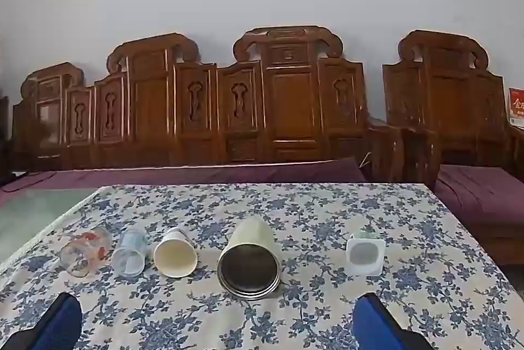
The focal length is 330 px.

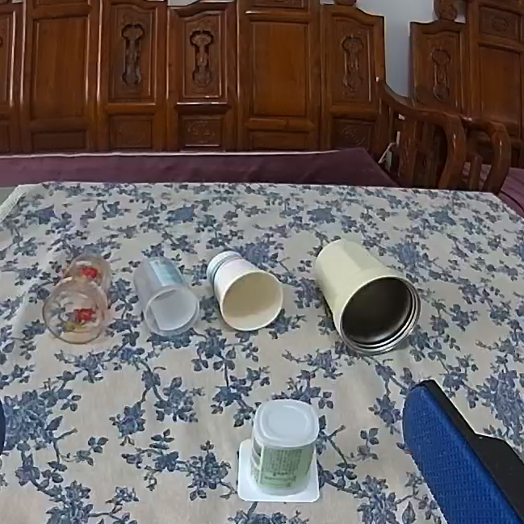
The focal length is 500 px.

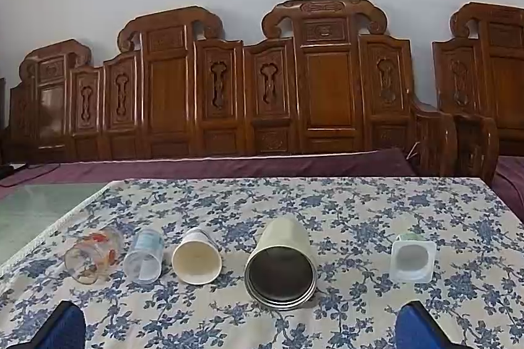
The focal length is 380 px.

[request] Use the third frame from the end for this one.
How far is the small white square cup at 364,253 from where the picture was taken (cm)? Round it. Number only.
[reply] 49
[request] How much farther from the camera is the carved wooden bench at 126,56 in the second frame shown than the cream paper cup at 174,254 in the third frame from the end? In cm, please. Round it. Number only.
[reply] 95
